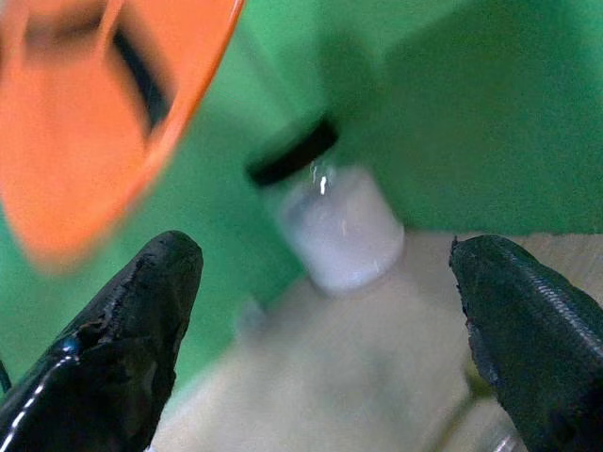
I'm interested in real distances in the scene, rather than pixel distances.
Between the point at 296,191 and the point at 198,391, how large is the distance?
247mm

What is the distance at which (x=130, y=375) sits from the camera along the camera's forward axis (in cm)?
6.3

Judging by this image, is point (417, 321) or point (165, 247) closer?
point (165, 247)

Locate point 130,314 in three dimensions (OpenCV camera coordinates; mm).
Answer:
(-30, 16, 66)

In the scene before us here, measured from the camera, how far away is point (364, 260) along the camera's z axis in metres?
0.361

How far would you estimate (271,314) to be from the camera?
1.450 feet

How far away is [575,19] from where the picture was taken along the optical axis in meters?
0.183

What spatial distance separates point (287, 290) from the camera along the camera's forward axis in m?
0.448

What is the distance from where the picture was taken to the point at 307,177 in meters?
0.340

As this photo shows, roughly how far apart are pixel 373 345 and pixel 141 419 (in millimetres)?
265

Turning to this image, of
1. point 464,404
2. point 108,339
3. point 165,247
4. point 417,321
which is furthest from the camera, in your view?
point 417,321

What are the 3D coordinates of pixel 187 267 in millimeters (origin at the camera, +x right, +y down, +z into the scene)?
(-26, 10, 88)

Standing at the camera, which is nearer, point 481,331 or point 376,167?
point 481,331

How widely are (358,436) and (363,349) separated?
76mm

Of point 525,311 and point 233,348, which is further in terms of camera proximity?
point 233,348

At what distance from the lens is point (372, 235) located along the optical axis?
1.194ft

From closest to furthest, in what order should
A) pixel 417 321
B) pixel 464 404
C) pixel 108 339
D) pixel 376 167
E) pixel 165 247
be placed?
pixel 108 339 < pixel 165 247 < pixel 464 404 < pixel 417 321 < pixel 376 167

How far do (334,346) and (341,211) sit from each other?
120 mm

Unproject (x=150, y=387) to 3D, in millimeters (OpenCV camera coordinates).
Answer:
(-27, 30, 68)

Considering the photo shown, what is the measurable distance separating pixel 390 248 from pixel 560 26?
226 millimetres

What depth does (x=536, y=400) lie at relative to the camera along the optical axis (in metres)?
0.069

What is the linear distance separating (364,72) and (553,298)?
0.269m

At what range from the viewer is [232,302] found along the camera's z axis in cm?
42.6
